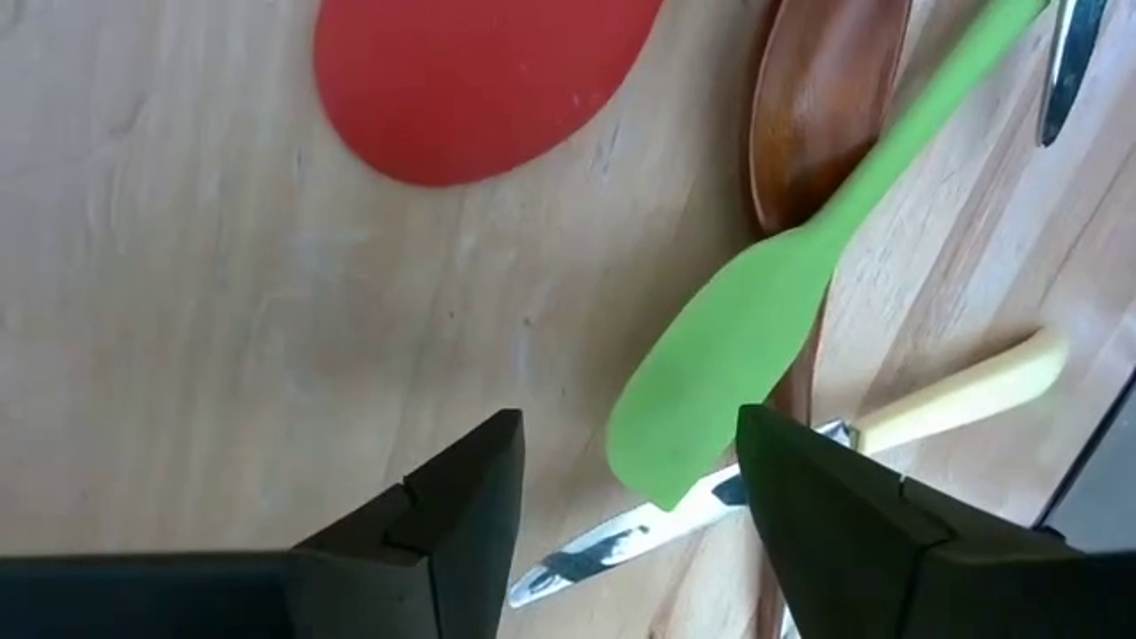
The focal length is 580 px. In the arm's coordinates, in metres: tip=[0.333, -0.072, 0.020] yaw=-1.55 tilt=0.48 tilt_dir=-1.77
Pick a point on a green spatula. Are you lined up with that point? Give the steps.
Green spatula: at (719, 357)
Going straight down, the gripper lands at: (565, 365)
Gap right in the picture ≈ 0.029 m
Gap up in the picture ≈ 0.003 m
Picture right, in the arm's axes = (cos(yaw), sin(yaw)) = (cos(-1.55), sin(-1.55)) = (0.021, -1.000)
Picture up, in the arm's axes = (-sin(yaw), cos(yaw)) = (1.000, 0.021)
Move = gap right * picture right + gap up * picture up = 0.029 * (0.021, -1.000) + 0.003 * (1.000, 0.021) = (0.004, -0.029) m
New position = tip + move = (0.333, -0.072) + (0.004, -0.029) = (0.337, -0.101) m
Length of the move = sqrt(0.004^2 + (-0.029)^2) = 0.029 m
Lined up (within 0.02 m)? 0.029 >= 0.02, so no
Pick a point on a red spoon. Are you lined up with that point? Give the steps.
Red spoon: at (464, 80)
Going straight down, the gripper lands at: (565, 365)
Gap right in the picture ≈ -0.020 m
Gap up in the picture ≈ 0.060 m
Picture right, in the arm's axes = (cos(yaw), sin(yaw)) = (cos(-1.55), sin(-1.55)) = (0.021, -1.000)
Picture up, in the arm's axes = (-sin(yaw), cos(yaw)) = (1.000, 0.021)
Move = gap right * picture right + gap up * picture up = -0.020 * (0.021, -1.000) + 0.060 * (1.000, 0.021) = (0.060, 0.021) m
New position = tip + move = (0.333, -0.072) + (0.060, 0.021) = (0.393, -0.051) m
Length of the move = sqrt(0.060^2 + 0.021^2) = 0.064 m
Lined up (within 0.02 m)? 0.064 >= 0.02, so no
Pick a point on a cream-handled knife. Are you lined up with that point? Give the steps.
Cream-handled knife: at (1012, 378)
Going straight down, the gripper lands at: (565, 365)
Gap right in the picture ≈ 0.166 m
Gap up in the picture ≈ -0.039 m
Picture right, in the arm's axes = (cos(yaw), sin(yaw)) = (cos(-1.55), sin(-1.55)) = (0.021, -1.000)
Picture up, in the arm's axes = (-sin(yaw), cos(yaw)) = (1.000, 0.021)
Move = gap right * picture right + gap up * picture up = 0.166 * (0.021, -1.000) + (-0.039) * (1.000, 0.021) = (-0.036, -0.167) m
New position = tip + move = (0.333, -0.072) + (-0.036, -0.167) = (0.297, -0.239) m
Length of the move = sqrt((-0.036)^2 + (-0.167)^2) = 0.171 m
Lined up (within 0.02 m)? 0.171 >= 0.02, so no
